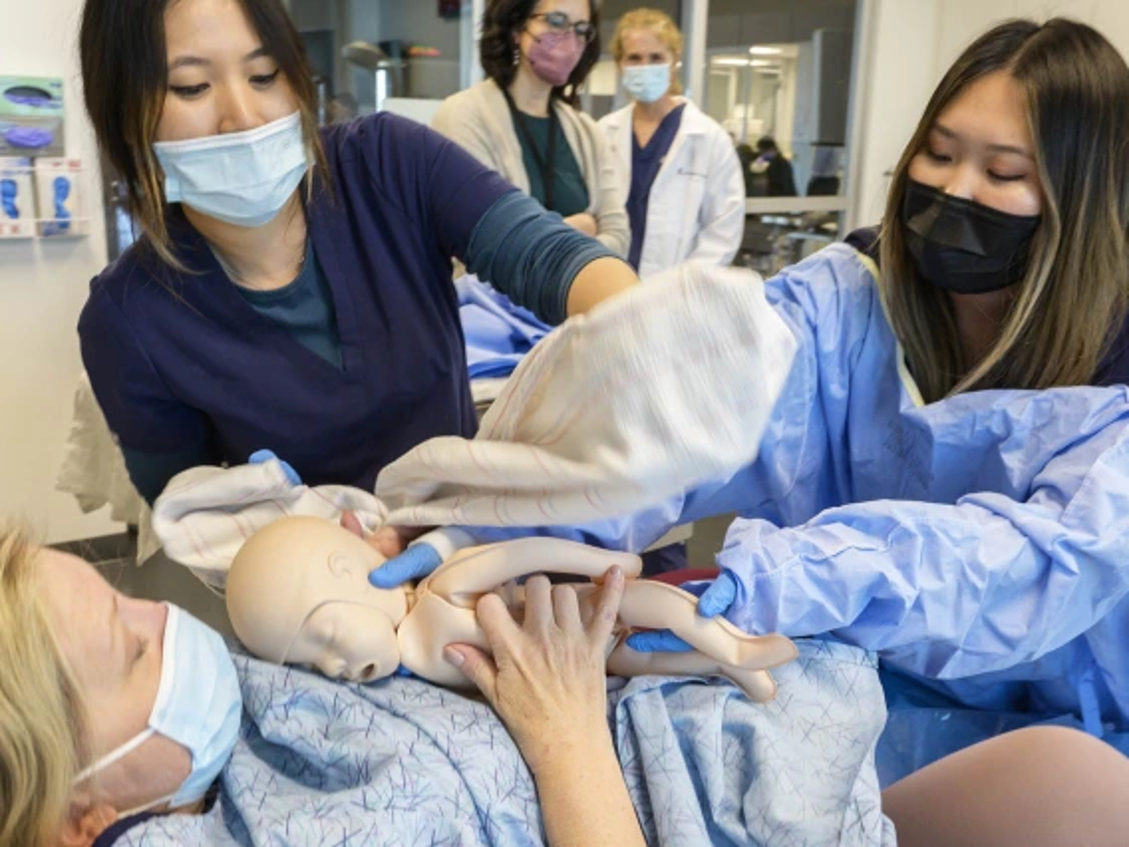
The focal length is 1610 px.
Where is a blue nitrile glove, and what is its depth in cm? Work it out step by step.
Pixel: (706, 607)
Edges: (637, 651), (734, 579)
Apparent size = √((734 - 637)² + (651 - 579)²) = 121 px
Actual size ≈ 10.1 cm
Depth = focal length · actual size / apparent size = 1610 · 10.1 / 121 = 134.4 cm
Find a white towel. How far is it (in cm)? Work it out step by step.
Pixel: (547, 426)
Edges: (165, 551), (792, 348)
Apparent size = √((792 - 165)² + (551 - 348)²) = 659 px
Actual size ≈ 52.5 cm
Depth = focal length · actual size / apparent size = 1610 · 52.5 / 659 = 128.3 cm
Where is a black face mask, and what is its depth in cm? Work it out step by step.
Pixel: (965, 241)
Edges: (903, 215), (1026, 267)
Apparent size = √((1026 - 903)² + (267 - 215)²) = 134 px
Actual size ≈ 12.8 cm
Depth = focal length · actual size / apparent size = 1610 · 12.8 / 134 = 153.8 cm
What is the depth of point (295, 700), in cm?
131.5
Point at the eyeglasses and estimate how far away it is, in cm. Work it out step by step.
Pixel: (567, 24)
Edges: (531, 14), (595, 34)
Apparent size = √((595 - 531)² + (34 - 14)²) = 67 px
Actual size ≈ 10.7 cm
Depth = focal length · actual size / apparent size = 1610 · 10.7 / 67 = 257.1 cm
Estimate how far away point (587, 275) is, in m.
1.463
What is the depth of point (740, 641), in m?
1.339
